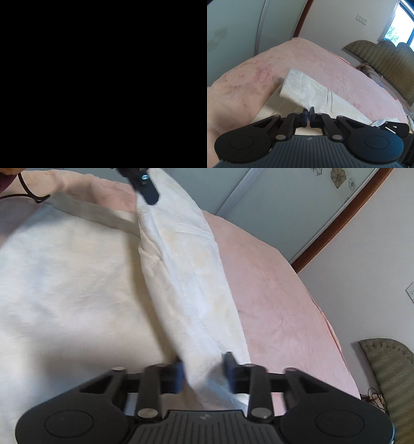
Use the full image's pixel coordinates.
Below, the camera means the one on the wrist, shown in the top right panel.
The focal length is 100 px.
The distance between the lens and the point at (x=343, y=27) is 114cm.
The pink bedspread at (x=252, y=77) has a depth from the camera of 24cm.
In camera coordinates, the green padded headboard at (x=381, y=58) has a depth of 113cm.
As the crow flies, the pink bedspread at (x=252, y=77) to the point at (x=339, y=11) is 144cm.
